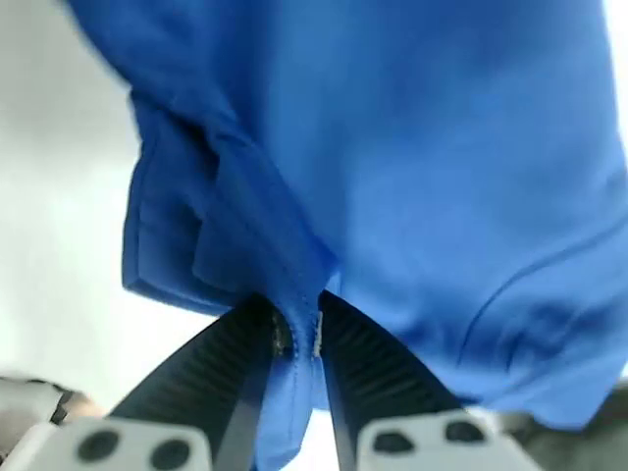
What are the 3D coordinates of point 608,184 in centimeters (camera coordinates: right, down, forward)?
(8.6, -1.3, 12.8)

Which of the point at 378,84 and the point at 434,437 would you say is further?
the point at 378,84

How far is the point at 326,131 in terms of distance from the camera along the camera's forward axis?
13.1 cm

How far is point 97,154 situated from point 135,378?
0.115 metres

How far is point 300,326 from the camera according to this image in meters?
0.121

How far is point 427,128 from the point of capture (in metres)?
0.128

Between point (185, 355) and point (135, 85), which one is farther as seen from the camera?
point (135, 85)

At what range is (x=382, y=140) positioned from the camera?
0.131 metres

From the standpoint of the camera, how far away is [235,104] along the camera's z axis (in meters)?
0.129

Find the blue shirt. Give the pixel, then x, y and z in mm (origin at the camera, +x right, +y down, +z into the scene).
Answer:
(432,157), at (37, -21, 132)

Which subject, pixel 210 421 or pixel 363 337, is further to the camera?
pixel 363 337

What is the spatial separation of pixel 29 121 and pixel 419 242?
0.138 metres

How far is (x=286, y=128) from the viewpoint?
131mm

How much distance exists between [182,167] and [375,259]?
0.069 metres

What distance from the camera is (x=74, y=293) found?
0.625 ft

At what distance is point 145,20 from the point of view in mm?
120

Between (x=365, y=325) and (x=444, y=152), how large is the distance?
0.057 metres

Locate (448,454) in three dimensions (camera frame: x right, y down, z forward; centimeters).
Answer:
(2.2, 3.5, 7.0)
